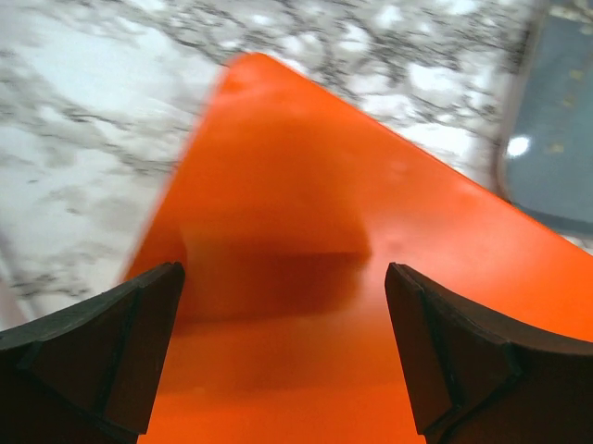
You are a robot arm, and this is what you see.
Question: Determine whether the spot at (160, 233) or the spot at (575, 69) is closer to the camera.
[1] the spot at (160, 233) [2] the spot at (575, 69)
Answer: 1

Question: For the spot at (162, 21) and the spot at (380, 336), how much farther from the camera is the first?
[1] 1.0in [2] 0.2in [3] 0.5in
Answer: 1

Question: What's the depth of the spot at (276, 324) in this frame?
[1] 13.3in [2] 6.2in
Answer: 2

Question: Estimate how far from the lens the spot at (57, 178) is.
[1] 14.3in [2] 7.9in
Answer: 2

